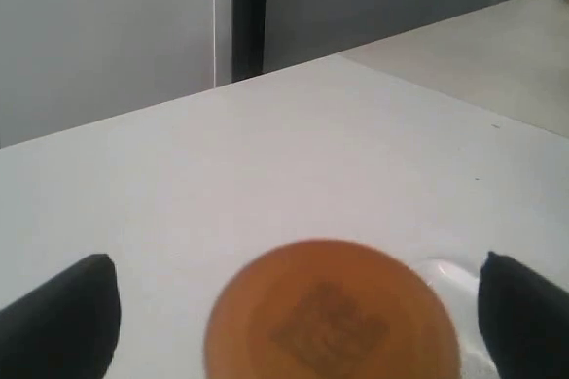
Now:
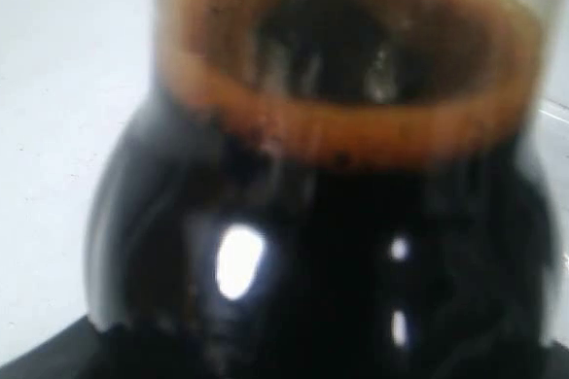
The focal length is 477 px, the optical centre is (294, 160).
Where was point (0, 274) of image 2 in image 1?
out of view
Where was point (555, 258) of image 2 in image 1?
out of view
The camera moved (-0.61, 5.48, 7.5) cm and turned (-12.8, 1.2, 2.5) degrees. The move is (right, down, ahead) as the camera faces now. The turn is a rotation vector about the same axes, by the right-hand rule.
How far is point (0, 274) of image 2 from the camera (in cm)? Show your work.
Same point in image 1: out of view, so can't triangulate
Depth ≈ 24.5 cm
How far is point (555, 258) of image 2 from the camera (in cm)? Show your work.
Same point in image 1: out of view, so can't triangulate
Depth ≈ 25.7 cm
